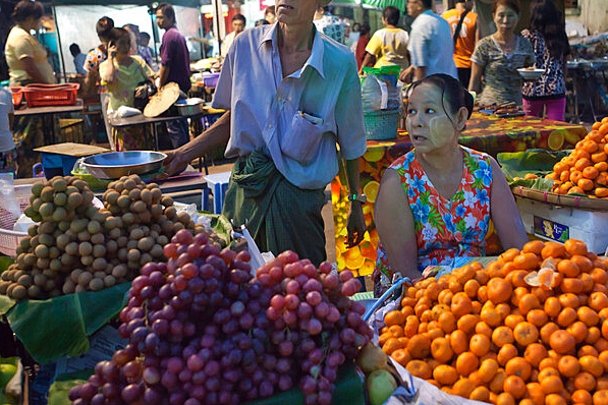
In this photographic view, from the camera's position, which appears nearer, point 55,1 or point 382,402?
point 382,402

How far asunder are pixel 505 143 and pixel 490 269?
2500 mm

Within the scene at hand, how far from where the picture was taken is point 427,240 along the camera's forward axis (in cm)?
278

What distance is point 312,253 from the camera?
2.97 meters

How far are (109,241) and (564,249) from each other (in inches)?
57.0

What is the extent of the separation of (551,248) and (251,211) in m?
1.39

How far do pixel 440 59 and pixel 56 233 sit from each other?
4.94 meters

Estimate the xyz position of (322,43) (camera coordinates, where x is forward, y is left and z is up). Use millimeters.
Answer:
(2694, -82, 711)

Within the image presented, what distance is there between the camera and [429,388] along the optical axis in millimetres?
1690

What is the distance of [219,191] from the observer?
475 cm

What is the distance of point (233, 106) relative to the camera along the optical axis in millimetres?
2787

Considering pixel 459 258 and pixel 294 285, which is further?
pixel 459 258

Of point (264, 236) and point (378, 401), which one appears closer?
point (378, 401)

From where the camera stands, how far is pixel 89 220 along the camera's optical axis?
1956mm

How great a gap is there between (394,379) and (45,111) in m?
7.16

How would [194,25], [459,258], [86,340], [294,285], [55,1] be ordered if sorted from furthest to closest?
[194,25] → [55,1] → [459,258] → [86,340] → [294,285]

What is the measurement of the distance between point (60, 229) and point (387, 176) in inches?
54.2

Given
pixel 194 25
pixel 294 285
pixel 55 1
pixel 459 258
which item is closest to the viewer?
pixel 294 285

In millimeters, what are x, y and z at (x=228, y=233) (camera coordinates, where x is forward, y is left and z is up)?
(2356, 275, -112)

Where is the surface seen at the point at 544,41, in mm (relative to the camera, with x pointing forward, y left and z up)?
(6136, -2539, 1704)

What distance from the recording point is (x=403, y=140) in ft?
13.4

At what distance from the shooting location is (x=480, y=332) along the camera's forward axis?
1.80 metres

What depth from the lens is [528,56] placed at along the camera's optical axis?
18.7 feet
